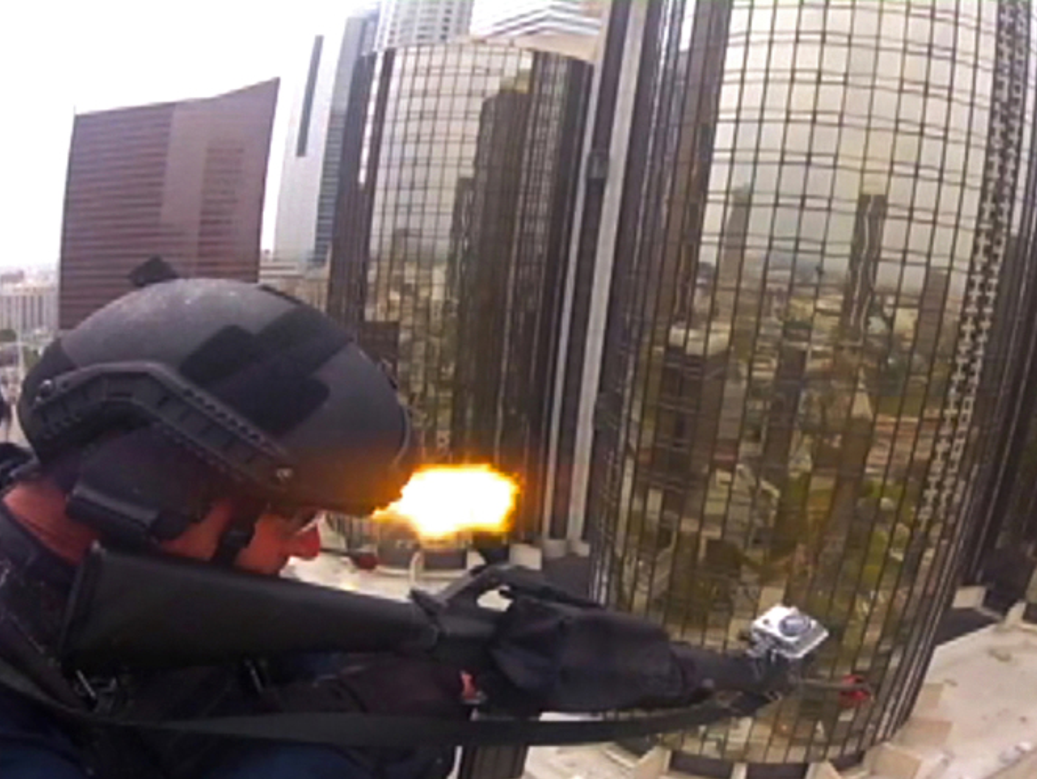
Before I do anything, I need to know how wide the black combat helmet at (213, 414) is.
205 mm
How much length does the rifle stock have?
278 mm
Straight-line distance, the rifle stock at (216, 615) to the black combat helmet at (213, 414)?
157 mm
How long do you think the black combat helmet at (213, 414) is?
288 mm
